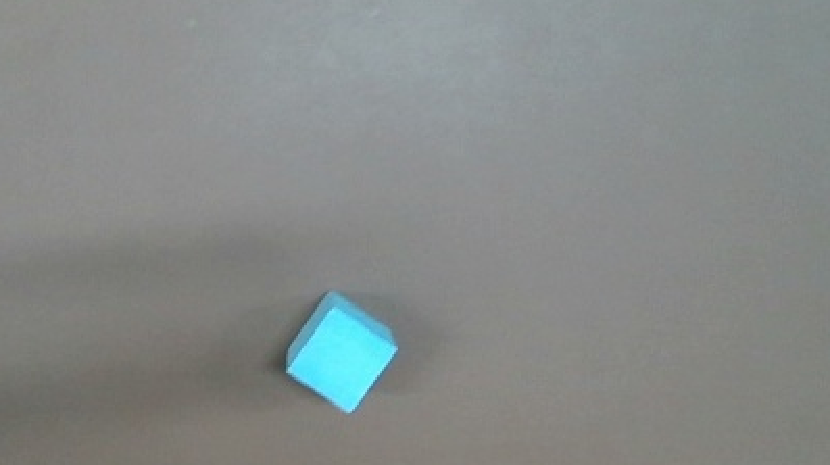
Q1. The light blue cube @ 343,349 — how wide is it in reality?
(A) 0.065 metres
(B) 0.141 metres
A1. A

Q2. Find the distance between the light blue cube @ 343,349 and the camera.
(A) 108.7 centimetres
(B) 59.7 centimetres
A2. B

